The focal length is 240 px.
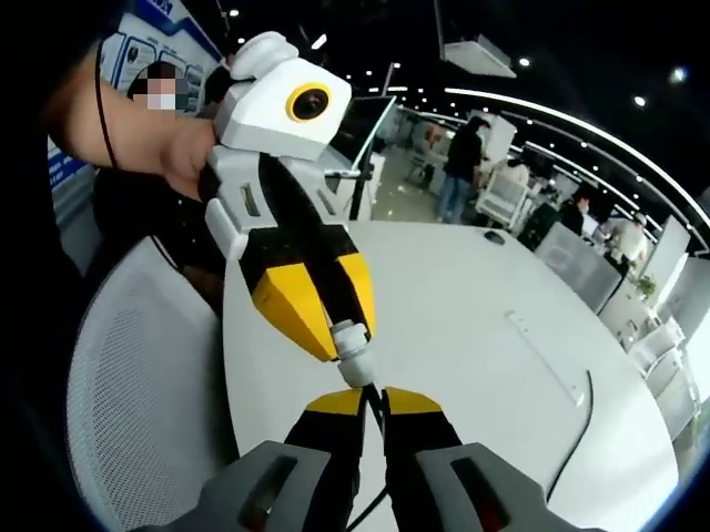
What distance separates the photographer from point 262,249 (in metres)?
0.100

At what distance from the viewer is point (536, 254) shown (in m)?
0.918

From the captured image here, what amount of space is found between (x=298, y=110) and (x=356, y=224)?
22.72 inches

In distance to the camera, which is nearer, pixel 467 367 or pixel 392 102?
pixel 467 367

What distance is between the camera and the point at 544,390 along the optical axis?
0.325 metres

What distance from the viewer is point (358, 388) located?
0.351ft

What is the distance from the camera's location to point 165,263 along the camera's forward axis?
9.60 inches

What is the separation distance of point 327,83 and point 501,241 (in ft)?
3.163

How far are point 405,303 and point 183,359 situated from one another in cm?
39.9

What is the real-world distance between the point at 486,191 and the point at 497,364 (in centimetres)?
253.9

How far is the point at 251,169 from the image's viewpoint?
11.9cm

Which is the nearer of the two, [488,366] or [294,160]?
[294,160]

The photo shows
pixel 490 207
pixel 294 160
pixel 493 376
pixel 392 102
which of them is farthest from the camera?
pixel 490 207

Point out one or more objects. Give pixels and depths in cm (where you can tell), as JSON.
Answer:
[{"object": "white mesh chair", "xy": [145, 367]}, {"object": "thin black cable", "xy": [377, 416]}, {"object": "gland", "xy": [352, 353], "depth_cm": 10.9}]

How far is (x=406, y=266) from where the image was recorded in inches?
22.18

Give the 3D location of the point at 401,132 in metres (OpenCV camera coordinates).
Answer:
(0.809, -3.279, 4.619)

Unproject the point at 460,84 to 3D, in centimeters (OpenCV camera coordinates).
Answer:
(207.4, -416.4, 353.0)

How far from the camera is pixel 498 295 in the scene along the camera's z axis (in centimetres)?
55.7
